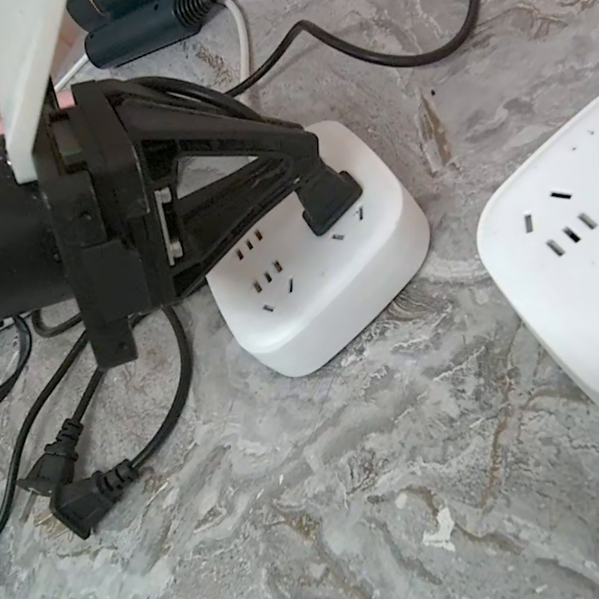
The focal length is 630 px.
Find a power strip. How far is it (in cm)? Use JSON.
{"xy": [301, 289], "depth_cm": 26.6}
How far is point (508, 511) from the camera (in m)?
0.21
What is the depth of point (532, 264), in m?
0.21
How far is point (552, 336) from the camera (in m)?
0.20
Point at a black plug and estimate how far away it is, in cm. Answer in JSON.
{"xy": [83, 499], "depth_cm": 30.9}
